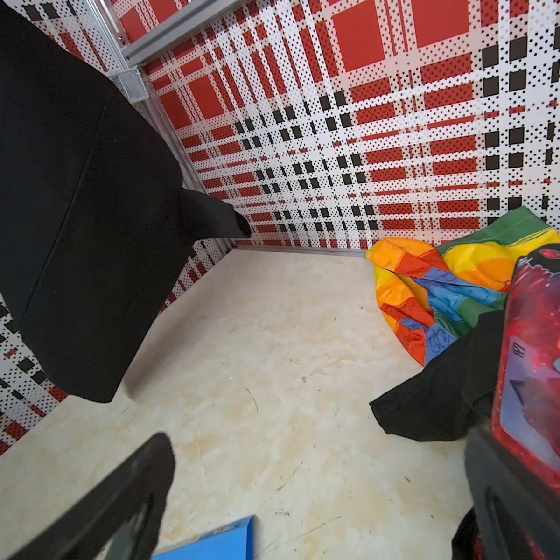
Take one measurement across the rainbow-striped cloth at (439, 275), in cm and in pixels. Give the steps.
Physical span ≈ 27.3 cm
Edges: (384, 316), (528, 210)
Apparent span = √((528 - 384)² + (316 - 210)²) = 179 px
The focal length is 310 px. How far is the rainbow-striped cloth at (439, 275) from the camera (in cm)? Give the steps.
Depth = focal length × physical span / apparent span = 310 × 27.3 / 179 = 47.3 cm
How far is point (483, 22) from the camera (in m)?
0.383
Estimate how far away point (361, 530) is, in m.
0.287
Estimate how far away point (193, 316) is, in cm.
66.4
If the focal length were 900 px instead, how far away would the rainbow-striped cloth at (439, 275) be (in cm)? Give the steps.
Depth = focal length × physical span / apparent span = 900 × 27.3 / 179 = 137.3 cm
